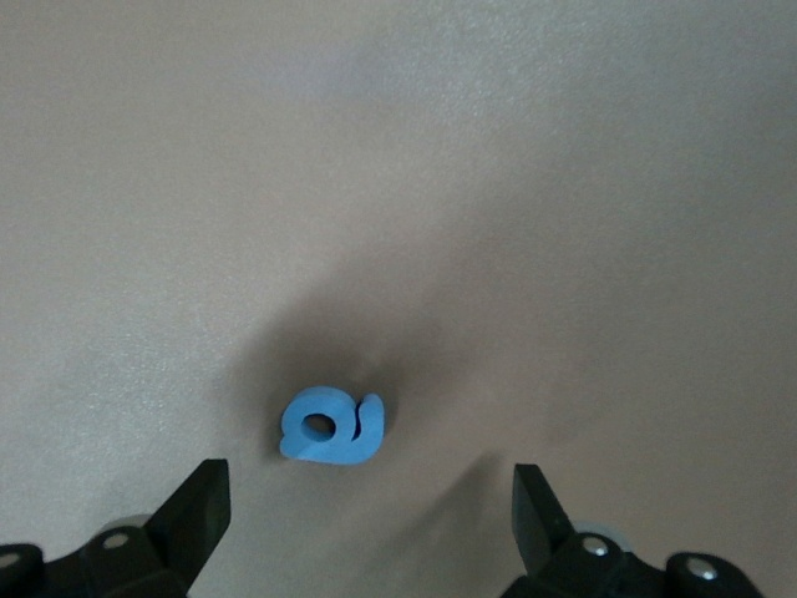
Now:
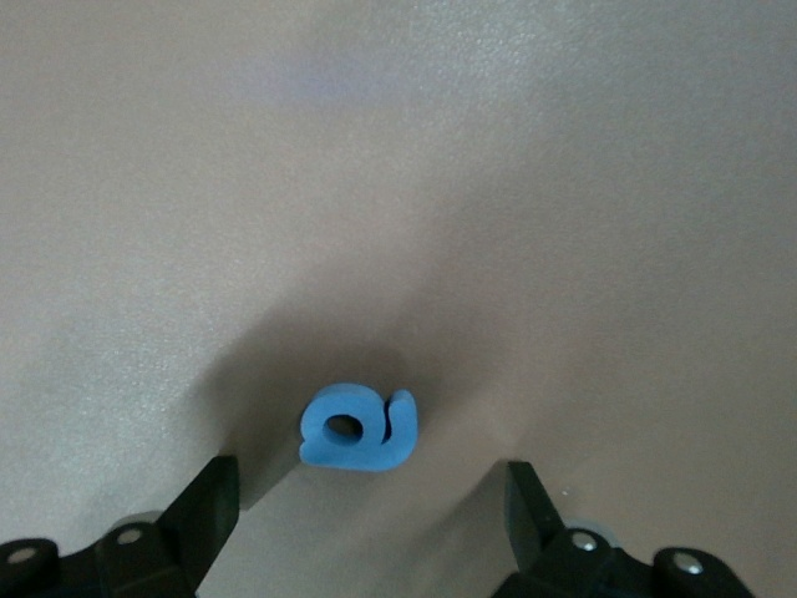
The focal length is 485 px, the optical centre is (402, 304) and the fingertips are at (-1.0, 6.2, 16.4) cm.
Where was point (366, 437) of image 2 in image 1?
[338, 434]
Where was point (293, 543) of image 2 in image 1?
[273, 529]
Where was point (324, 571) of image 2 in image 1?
[302, 555]
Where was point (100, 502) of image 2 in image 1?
[102, 487]
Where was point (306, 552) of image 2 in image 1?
[285, 537]
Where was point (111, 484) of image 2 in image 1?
[112, 471]
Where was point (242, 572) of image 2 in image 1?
[226, 554]
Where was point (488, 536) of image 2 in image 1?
[470, 528]
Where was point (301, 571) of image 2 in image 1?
[280, 554]
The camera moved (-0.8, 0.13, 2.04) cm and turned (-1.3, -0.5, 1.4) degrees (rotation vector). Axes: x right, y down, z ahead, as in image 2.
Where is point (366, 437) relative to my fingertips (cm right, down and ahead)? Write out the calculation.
Same point in image 1: (338, 434)
Lens distortion: small
With the camera's turn undone = (338, 434) rotated by (1.3, 0.5, -1.4) degrees = (346, 424)
Disparity in x = 346 - 366 = -20 px
Pixels from centre = 346 - 402 = -56 px
Depth = (focal length * move right - pixels from centre * move ahead) / disparity = (485 * (-0.8) - (-56) * 2.04) / (-20) = (-388 - (-114.24)) / (-20) = -273.76 / (-20) = 13.7 cm
Right of the camera = (x - centre x) * depth / focal length = (366 - 402) * 13.7 / 485 = -1.0 cm
Down from the camera = (y - centre y) * depth / focal length = (437 - 304) * 13.7 / 485 = 3.8 cm
From the fingertips = (right, down, depth) - fingertips = (-1.0, 3.8, 13.7) - (-1.0, 6.2, 16.4) = (0.0, -2.4, -2.7) cm
Between the fingers? no
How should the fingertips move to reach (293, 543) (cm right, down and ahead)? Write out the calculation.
Same point in image 1: (273, 529)
Lens distortion: small
With the camera's turn undone = (273, 529) rotated by (1.3, 0.5, -1.4) degrees = (284, 518)
Disparity in y = 518 - 543 = -25 px
Pixels from centre = 518 - 304 = 214 px
Depth = (focal length * move down - pixels from centre * move ahead) / disparity = (485 * 0.13 - 214 * 2.04) / (-25) = (63.05 - 436.56) / (-25) = -373.51 / (-25) = 14.9 cm
Right of the camera = (x - centre x) * depth / focal length = (293 - 402) * 14.9 / 485 = -3.3 cm
Down from the camera = (y - centre y) * depth / focal length = (543 - 304) * 14.9 / 485 = 7.3 cm
From the fingertips = (right, down, depth) - fingertips = (-3.3, 7.3, 14.9) - (-1.0, 6.2, 16.4) = (-2.3, 1.1, -1.5) cm
Between the fingers? maybe
